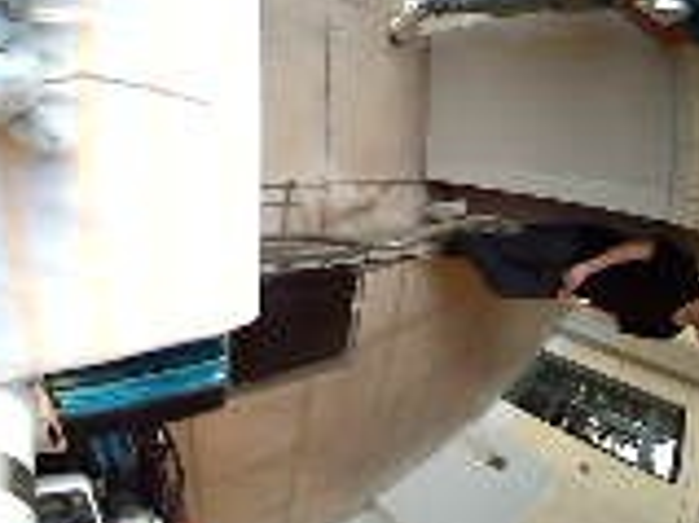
How far into the scene is the spot at (375,125), counting from the camera (m)? 1.41
Tell me the distance from the viewpoint to the white-covered table @ (112,221). (Unit: m) 0.22
depth from camera for the spot at (538,287)
(Unit: m) 1.49
Measure how far the paved yard @ (340,428) and the spot at (134,226) are from each other. (Unit: m) 2.02
how far between the spot at (301,46) and the white-covered table @ (112,221)
(Unit: m) 1.13
Distance of the spot at (301,46) from the lens (m)? 1.06
Range to the paved yard @ (340,428) (m)? 1.97
how far between the spot at (538,287) and the spot at (397,446)
(Unit: m) 1.82
